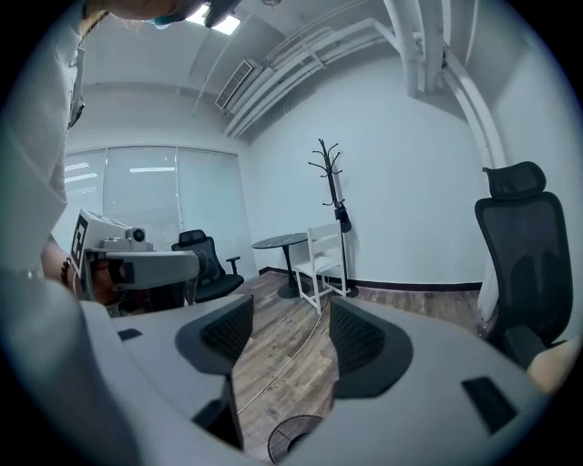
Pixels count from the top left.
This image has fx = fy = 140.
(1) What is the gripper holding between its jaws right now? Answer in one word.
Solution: Nothing
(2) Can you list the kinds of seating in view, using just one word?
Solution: Chairs
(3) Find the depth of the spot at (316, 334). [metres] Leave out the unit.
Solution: 0.93
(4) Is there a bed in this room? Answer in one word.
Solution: No
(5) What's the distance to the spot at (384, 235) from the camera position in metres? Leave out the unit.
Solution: 1.26
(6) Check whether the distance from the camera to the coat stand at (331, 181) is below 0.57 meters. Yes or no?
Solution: no
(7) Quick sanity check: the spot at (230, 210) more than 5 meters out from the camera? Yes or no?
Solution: no
